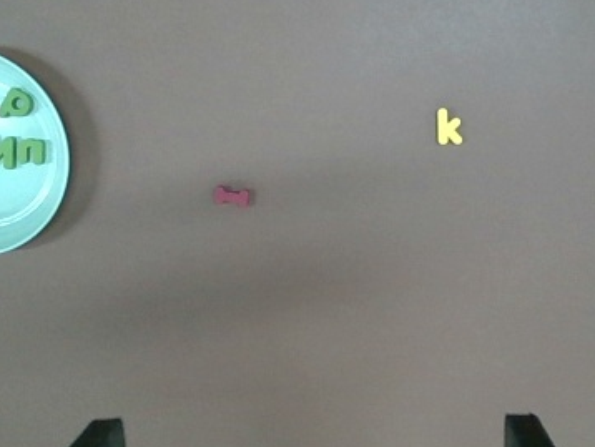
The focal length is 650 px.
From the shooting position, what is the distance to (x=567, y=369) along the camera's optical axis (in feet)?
2.055

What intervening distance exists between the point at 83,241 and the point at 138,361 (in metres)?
0.134

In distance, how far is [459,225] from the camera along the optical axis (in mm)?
608

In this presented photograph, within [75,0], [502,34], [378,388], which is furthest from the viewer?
[378,388]

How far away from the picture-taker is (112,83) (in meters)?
0.618

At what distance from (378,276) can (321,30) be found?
0.240m

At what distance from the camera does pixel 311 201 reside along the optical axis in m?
0.620

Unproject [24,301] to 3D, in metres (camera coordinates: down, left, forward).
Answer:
(0.078, 0.273, 0.679)

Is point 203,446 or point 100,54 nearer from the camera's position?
point 100,54

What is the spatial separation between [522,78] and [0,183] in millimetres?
507

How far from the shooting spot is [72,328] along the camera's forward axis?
0.679 m

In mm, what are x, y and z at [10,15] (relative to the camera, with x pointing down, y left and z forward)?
(-194, 266, 615)

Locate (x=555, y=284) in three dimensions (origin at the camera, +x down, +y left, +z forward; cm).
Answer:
(6.0, -25.2, 60.9)

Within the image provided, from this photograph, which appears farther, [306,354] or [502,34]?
[306,354]

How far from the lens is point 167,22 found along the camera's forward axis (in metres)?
0.599

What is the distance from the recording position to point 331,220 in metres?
0.622

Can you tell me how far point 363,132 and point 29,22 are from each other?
0.328m

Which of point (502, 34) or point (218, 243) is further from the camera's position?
point (218, 243)

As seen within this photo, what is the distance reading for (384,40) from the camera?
0.578 meters

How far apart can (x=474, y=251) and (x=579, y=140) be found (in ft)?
0.472

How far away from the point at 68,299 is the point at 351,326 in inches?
11.22

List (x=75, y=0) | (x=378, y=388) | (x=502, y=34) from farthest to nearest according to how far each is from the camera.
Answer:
(x=378, y=388) → (x=75, y=0) → (x=502, y=34)

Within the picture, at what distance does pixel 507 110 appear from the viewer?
57.8cm
